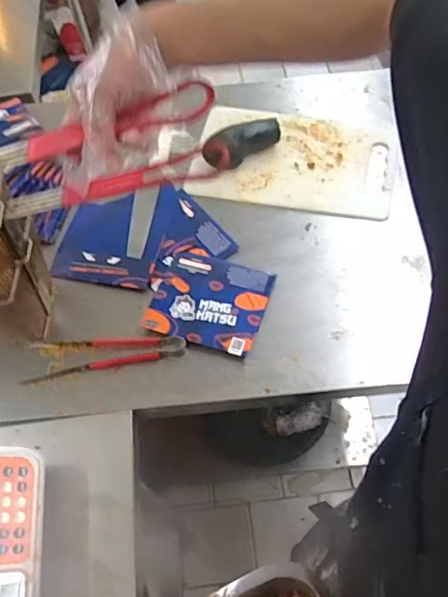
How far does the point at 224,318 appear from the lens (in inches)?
29.94

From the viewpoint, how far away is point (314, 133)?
0.976m

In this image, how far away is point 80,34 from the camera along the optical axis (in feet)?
7.145

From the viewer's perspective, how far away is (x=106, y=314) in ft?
2.576

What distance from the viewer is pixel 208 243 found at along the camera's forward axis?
2.787 feet

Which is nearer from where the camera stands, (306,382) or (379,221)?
(306,382)

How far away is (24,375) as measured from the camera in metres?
0.738

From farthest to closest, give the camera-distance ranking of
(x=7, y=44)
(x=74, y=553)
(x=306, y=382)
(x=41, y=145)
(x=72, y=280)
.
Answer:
(x=7, y=44) → (x=72, y=280) → (x=306, y=382) → (x=74, y=553) → (x=41, y=145)

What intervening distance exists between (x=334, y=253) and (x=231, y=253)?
170 mm

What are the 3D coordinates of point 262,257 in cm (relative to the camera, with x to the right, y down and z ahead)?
(6.5, -6.6, 84.0)

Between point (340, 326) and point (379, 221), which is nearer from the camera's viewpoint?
point (340, 326)

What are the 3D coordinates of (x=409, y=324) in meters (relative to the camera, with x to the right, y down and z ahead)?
(0.281, 0.040, 0.755)

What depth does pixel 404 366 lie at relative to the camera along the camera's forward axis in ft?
2.341

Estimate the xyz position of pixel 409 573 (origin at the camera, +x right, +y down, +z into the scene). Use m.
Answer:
(0.124, 0.183, 0.315)

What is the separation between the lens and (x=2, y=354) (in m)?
0.752

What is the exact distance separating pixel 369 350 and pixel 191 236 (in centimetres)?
34.5

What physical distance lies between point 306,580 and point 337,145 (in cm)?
78.2

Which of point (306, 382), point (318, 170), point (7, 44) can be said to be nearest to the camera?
point (306, 382)

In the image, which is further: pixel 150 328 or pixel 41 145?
pixel 150 328

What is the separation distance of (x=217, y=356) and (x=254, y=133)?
44.7 cm

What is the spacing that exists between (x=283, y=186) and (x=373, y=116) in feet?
0.851

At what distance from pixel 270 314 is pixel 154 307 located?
0.179 meters

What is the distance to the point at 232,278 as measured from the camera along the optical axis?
806mm
